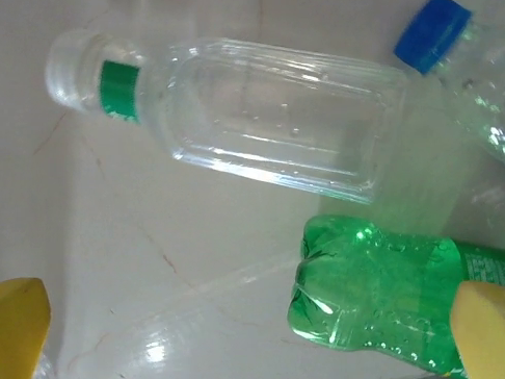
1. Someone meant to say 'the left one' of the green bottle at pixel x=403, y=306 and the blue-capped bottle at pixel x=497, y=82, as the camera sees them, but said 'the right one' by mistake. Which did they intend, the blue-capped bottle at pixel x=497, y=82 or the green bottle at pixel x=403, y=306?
The green bottle
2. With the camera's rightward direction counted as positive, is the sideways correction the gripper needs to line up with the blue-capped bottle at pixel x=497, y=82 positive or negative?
Positive
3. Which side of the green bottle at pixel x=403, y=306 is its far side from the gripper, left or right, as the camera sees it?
Right
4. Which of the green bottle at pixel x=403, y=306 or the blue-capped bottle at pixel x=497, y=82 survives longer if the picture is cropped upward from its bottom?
The blue-capped bottle
